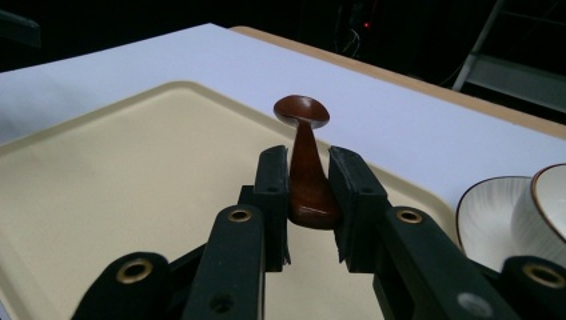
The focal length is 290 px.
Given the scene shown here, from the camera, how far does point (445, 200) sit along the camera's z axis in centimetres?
25.2

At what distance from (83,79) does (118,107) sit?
0.115 metres

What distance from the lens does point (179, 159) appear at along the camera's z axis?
0.963ft

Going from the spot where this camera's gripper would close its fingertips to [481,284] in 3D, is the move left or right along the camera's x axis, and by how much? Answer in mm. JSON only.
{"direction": "right", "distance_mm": 26}

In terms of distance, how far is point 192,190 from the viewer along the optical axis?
26.3cm

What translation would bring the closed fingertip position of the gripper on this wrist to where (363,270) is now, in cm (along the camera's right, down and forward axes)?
(1.4, 2.5, -3.1)

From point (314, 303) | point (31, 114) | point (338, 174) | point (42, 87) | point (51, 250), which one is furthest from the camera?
point (42, 87)

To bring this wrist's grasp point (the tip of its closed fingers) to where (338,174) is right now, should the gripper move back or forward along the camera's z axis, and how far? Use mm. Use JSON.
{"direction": "back", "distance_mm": 21}

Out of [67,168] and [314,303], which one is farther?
[67,168]

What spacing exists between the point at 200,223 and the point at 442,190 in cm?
22.8

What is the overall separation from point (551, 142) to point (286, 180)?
42.6 centimetres

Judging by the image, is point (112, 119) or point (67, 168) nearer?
point (67, 168)

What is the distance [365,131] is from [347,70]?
0.177 metres

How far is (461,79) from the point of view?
1.471 metres

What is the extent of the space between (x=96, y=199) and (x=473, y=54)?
66.26 inches

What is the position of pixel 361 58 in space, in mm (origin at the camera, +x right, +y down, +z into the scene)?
(516, -669, 1902)

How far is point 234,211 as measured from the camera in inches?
2.87

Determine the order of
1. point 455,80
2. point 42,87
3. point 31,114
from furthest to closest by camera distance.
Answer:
point 455,80, point 42,87, point 31,114

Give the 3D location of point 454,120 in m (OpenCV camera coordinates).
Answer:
(0.226, -0.051, 0.380)

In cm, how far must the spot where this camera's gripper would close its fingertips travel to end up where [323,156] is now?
19.5

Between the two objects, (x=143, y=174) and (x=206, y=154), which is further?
(x=206, y=154)

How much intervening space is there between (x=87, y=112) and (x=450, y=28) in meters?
1.699

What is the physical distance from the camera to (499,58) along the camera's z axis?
4.466 feet

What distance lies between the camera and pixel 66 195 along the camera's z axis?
9.90 inches

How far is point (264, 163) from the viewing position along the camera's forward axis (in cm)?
9.4

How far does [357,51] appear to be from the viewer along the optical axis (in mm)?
1871

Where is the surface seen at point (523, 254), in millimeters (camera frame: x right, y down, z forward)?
(149, 58, 178)
